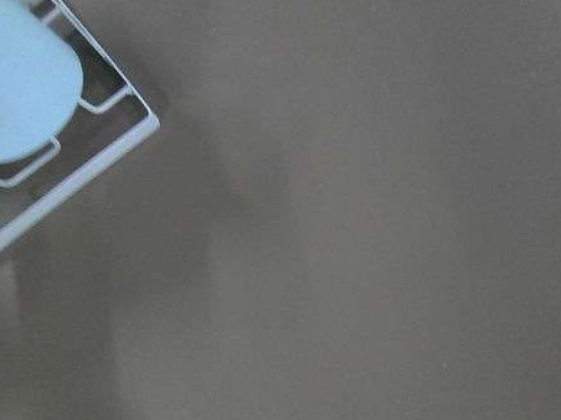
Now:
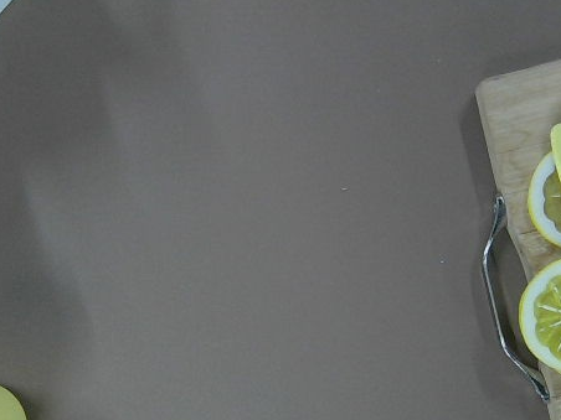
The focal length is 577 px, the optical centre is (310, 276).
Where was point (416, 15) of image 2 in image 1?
[528, 203]
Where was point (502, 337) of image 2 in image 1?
out of view
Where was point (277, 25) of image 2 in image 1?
[389, 196]
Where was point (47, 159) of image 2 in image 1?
[140, 298]
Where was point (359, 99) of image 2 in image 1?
[466, 277]
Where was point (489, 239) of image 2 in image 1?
out of view
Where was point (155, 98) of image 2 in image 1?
[259, 251]
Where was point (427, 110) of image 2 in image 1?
[535, 296]
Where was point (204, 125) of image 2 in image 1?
[305, 284]
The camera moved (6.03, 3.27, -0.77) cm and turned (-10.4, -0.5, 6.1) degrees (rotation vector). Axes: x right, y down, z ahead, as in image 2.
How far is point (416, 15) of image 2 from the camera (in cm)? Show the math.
In image 1: (528, 203)
Lens distortion: small
Without the rotation = (528, 203) rotated by (10.4, 0.5, -6.1) degrees = (529, 68)
Parallax in x = 529 - 416 = 113 px
Pixels from centre = 529 - 310 = 219 px
Depth = (focal length × move right - pixels from centre × move ahead) / parallax = (577 × 6.03 - 219 × (-0.77)) / 113 = (3479.31 - (-168.63)) / 113 = 3647.94 / 113 = 32.3 cm
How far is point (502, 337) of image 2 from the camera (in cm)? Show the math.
In image 1: out of view, so can't triangulate
Depth ≈ 32.0 cm
